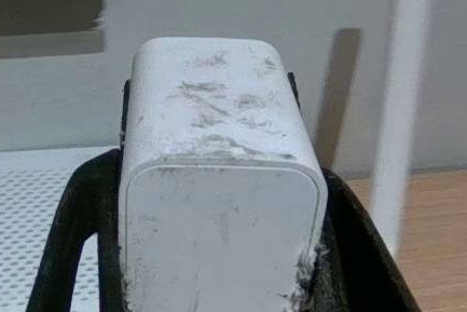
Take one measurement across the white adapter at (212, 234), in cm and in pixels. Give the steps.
Actual span ≈ 2.9 cm
Endpoints: (120, 234), (319, 234)
Span in pixels = 319 - 120 = 199 px
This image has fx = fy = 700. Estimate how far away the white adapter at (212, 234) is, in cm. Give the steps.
Depth = focal length × actual span / span in pixels = 700 × 2.9 / 199 = 10.2 cm
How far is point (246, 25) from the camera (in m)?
0.315
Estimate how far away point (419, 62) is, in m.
0.260
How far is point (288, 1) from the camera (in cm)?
31.1
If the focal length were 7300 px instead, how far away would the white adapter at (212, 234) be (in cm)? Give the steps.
Depth = focal length × actual span / span in pixels = 7300 × 2.9 / 199 = 106.4 cm
